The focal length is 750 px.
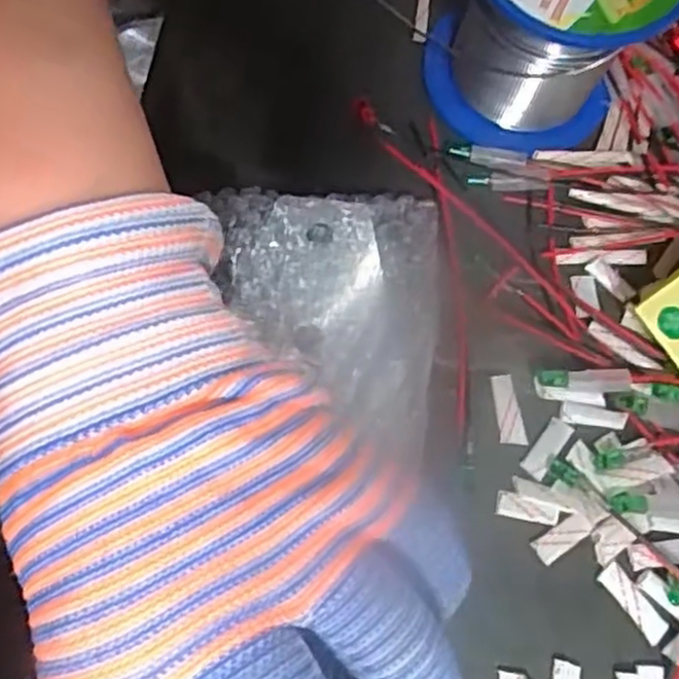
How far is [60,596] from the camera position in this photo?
146 millimetres

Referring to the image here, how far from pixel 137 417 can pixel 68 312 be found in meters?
0.03

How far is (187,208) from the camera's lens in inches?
6.98

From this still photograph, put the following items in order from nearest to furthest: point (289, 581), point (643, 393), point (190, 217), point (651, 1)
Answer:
point (289, 581) < point (190, 217) < point (651, 1) < point (643, 393)

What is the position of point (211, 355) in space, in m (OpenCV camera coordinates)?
(-0.030, 0.004, 0.172)

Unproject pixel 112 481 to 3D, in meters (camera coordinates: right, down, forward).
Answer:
(-0.046, 0.029, 0.150)

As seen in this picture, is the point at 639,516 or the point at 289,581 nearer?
the point at 289,581

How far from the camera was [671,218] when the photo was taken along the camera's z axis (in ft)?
0.82

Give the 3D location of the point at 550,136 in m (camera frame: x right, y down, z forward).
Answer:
(0.072, -0.070, 0.255)

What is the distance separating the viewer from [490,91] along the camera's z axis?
245 mm

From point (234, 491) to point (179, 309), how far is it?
0.05 metres

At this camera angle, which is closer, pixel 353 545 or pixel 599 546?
pixel 353 545

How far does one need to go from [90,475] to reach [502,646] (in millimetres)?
126

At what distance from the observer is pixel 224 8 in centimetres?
25.0

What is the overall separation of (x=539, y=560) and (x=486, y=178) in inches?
4.79

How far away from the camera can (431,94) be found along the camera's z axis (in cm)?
25.6

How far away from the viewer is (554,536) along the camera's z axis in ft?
0.72

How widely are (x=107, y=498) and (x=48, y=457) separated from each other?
1.8cm

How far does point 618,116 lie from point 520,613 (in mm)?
169

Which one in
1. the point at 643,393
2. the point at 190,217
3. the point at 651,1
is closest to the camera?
the point at 190,217

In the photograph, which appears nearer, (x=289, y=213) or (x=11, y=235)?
(x=11, y=235)

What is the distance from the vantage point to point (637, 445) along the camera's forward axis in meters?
0.23

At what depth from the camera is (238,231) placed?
0.729 ft
